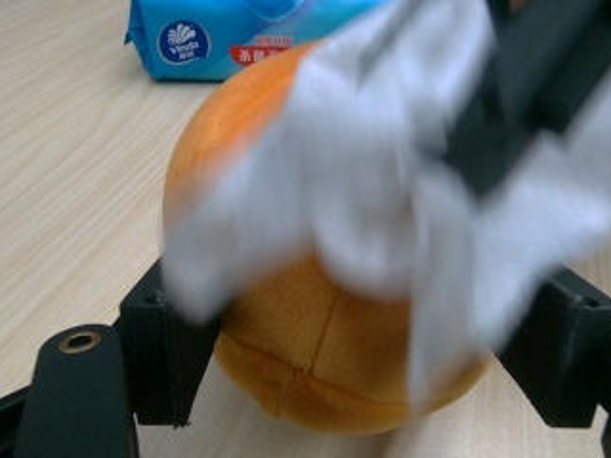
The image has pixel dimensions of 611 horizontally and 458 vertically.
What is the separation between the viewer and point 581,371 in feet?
0.236

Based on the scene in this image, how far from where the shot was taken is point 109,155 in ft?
0.821

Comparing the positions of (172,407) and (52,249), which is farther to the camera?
(52,249)

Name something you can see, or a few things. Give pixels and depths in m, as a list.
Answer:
- ball (327, 344): 0.079 m

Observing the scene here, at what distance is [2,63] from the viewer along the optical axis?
0.324 m

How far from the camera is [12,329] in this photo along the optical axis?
172mm

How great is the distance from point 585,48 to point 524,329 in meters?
0.051

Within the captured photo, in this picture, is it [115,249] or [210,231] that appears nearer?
[210,231]

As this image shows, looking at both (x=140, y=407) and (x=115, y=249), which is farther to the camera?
(x=115, y=249)

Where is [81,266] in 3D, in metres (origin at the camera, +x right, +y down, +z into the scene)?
(-0.105, 0.017, 0.194)

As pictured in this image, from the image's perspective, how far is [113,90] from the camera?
0.988ft

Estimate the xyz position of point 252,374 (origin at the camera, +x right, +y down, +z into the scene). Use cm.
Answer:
(-1.1, 3.0, 8.5)

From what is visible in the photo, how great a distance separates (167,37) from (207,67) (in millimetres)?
32

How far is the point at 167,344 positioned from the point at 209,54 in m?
0.265

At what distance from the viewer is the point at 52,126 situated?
269 mm

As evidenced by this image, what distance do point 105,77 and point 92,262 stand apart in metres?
0.184

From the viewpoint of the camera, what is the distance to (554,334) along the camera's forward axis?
0.074 m

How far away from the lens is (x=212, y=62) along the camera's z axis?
0.293 m
